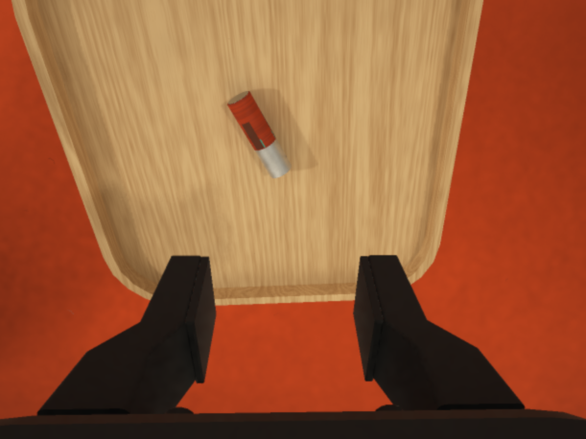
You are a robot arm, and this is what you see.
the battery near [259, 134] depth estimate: 24.0 cm.
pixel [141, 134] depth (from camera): 25.5 cm.
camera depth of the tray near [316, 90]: 24.1 cm.
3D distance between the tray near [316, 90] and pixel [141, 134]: 10.5 cm.
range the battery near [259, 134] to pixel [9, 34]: 13.8 cm.
